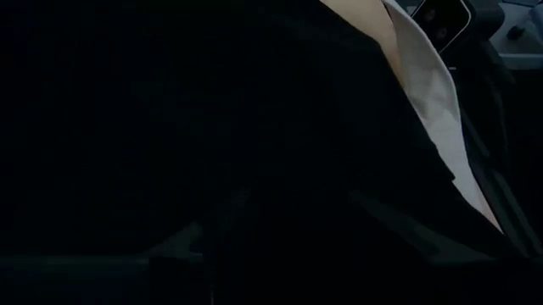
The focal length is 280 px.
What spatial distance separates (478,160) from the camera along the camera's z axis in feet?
0.608

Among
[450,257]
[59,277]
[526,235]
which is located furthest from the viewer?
[526,235]

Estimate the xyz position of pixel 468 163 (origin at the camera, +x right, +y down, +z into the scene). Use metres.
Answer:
(0.131, 0.005, 0.182)

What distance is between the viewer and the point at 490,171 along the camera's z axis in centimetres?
18.3

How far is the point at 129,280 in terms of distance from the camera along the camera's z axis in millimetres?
36

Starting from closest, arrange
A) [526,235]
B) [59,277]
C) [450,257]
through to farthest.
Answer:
[59,277]
[450,257]
[526,235]

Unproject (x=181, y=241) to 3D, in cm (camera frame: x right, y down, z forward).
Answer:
(-2.2, 2.0, 6.4)

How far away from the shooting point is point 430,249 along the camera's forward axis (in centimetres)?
6.1

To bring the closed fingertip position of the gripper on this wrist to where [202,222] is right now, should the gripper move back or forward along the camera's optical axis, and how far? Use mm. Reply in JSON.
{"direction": "back", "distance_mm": 35}

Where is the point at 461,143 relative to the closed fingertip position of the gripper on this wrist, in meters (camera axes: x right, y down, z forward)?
(0.116, -0.027, 0.074)

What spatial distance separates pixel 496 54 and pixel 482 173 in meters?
0.076

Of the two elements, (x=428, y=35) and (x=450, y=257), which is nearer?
(x=450, y=257)

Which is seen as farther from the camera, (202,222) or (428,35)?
(428,35)

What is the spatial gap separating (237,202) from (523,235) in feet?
0.609

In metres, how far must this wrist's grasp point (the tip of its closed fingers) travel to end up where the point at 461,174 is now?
0.130

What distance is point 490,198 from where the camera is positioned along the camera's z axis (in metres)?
0.175

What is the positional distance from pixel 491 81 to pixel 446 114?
31 mm

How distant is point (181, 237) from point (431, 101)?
19.3 cm

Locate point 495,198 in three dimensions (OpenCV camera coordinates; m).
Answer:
(0.144, 0.028, 0.176)

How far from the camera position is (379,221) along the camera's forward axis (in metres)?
0.079

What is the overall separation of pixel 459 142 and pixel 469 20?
0.077m

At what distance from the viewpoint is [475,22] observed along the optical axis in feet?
0.549

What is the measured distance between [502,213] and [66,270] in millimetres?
221

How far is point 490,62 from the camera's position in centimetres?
16.9

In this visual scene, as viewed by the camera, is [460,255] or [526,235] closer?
[460,255]

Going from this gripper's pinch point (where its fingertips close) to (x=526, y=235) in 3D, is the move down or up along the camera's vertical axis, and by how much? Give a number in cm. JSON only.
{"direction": "down", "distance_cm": 3.0}

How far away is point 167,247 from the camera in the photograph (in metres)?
0.061
